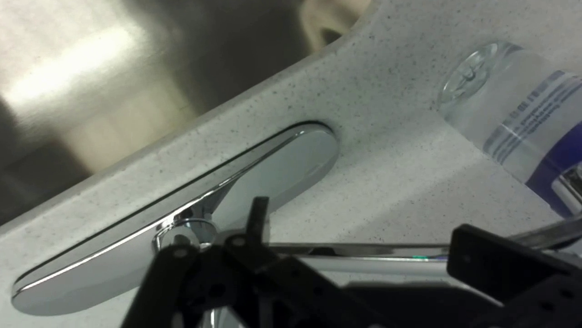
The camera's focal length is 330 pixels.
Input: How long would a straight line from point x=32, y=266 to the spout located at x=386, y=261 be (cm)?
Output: ~22.8cm
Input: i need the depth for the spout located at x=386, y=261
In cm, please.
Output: ~16.0cm
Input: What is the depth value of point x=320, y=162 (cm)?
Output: ~25.3cm
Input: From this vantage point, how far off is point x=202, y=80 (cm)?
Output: ~18.9cm
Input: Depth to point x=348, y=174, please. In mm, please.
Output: ~294mm
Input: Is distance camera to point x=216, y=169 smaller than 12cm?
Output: no
